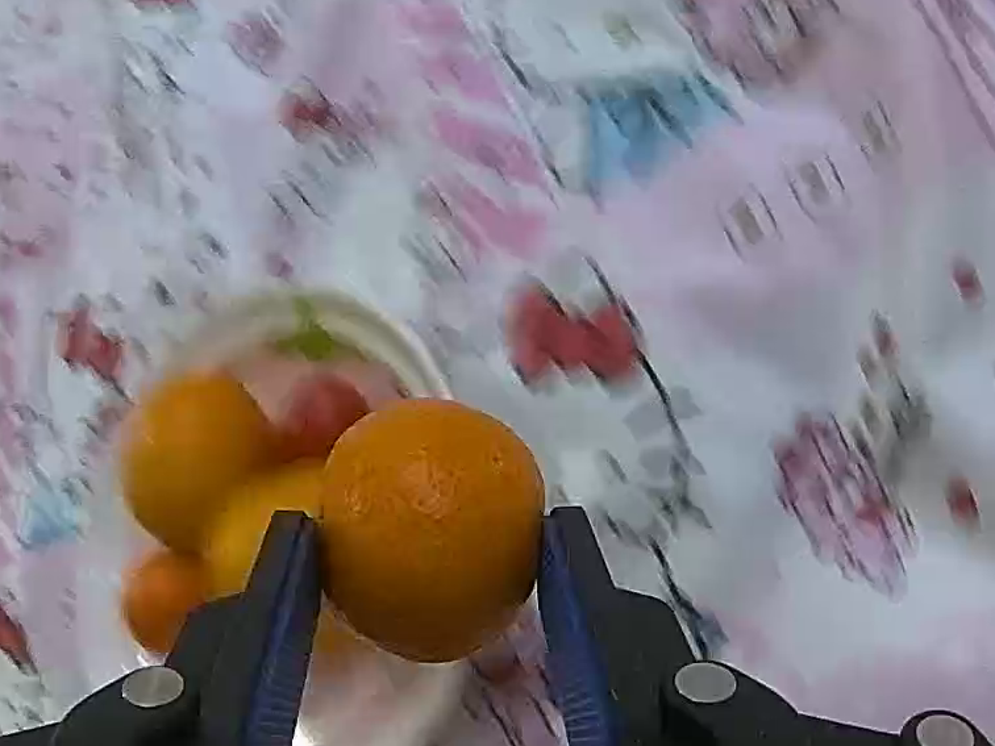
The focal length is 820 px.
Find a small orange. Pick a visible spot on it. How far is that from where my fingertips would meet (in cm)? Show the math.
Where the fingertips would meet: pixel (436, 553), depth ≈ 12.9 cm
Small orange: pixel (428, 488), depth ≈ 12.0 cm
Forward = object depth − fingertip depth = 12.0 − 12.9 = -0.9 cm
Right of the fingertips ≈ -0.1 cm
Down from the fingertips ≈ -1.3 cm
Distance = √(forward² + right² + down²) = √((-0.9)² + (-0.1)² + (-1.3)²) = 1.6 cm
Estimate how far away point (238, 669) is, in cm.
8.5
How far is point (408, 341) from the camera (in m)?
0.248
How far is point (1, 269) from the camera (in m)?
0.454
